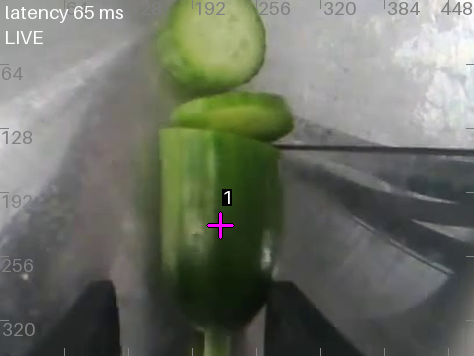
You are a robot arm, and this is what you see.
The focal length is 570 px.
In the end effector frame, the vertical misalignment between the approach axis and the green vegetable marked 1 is 25 mm up.
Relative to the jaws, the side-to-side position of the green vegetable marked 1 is 5 mm to the right.
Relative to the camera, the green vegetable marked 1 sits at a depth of 108 mm.
